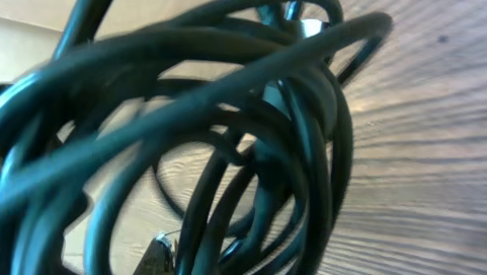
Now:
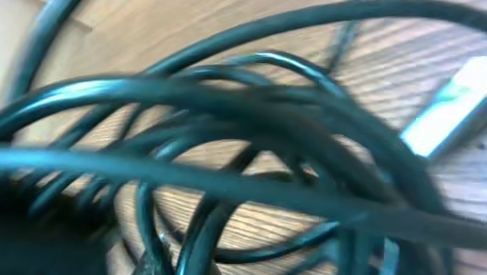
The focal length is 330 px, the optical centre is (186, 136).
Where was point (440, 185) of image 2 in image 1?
[414, 91]
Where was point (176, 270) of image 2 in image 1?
on the gripper
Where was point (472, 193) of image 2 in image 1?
[441, 89]
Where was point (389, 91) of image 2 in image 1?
hidden
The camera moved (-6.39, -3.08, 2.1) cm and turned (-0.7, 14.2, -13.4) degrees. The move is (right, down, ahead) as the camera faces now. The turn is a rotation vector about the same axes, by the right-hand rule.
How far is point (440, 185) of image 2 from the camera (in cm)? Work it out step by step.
Match in image 1: (414, 91)
Lens distortion: small
With the camera's turn undone = (414, 91) rotated by (0.7, -14.2, 13.4) degrees = (314, 131)
Shift in x = 314 - 440 = -126 px
Pixels from centre = 314 - 186 = 128 px
Depth = (focal length * move right - pixels from centre * move ahead) / shift = (330 * (-6.39) - 128 * 2.1) / (-126) = (-2108.7 - 268.8) / (-126) = -2377.5 / (-126) = 18.9 cm
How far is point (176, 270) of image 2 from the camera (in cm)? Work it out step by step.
Match in image 1: it moves with the camera, so can't triangulate
Depth: about 7.5 cm
